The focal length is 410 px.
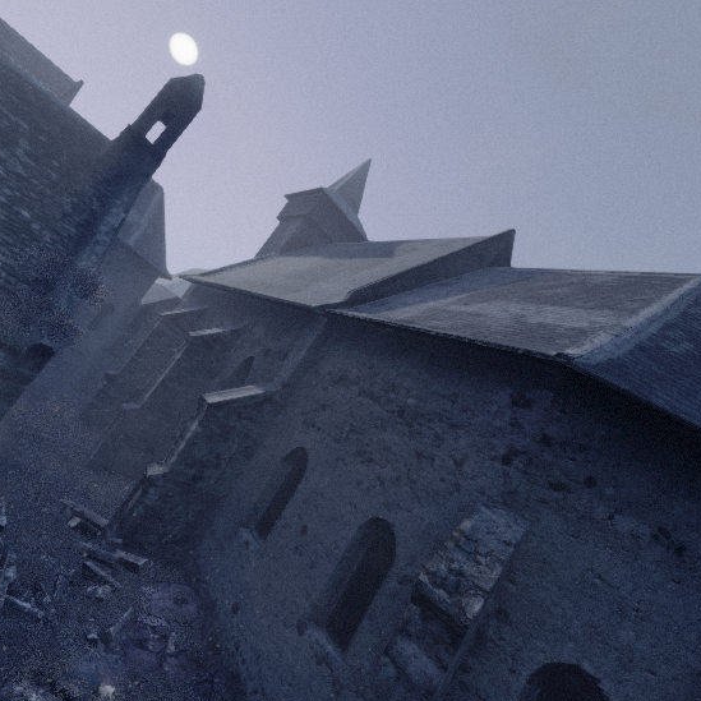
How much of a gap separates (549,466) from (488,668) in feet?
8.51

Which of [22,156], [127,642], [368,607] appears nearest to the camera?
[368,607]

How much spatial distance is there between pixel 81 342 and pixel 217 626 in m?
21.1

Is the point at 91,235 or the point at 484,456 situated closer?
the point at 484,456

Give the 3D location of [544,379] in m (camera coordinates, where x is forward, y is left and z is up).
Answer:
(5.87, -2.86, -0.43)

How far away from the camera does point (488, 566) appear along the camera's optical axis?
4596 millimetres

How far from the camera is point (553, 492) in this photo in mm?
5315

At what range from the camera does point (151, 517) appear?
8.86 m

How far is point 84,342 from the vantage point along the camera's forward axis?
23.9 meters

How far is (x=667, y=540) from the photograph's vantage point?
195 inches

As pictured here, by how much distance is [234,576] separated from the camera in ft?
26.4

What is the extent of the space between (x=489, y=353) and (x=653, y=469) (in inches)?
108

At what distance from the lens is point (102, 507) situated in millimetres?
10436

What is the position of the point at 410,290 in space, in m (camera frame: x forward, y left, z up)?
(11.65, -1.74, 1.71)

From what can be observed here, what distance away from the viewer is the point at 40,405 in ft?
50.5

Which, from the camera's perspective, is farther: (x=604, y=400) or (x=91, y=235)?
(x=91, y=235)

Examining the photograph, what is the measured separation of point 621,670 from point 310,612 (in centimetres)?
426

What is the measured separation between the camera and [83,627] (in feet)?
21.4

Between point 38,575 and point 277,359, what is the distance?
6.18m

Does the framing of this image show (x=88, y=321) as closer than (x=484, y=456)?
No

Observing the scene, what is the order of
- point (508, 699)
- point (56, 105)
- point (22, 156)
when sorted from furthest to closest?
point (56, 105)
point (22, 156)
point (508, 699)

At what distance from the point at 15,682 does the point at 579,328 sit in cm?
951

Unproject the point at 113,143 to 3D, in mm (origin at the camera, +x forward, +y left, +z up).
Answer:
(13915, 7761, 6784)
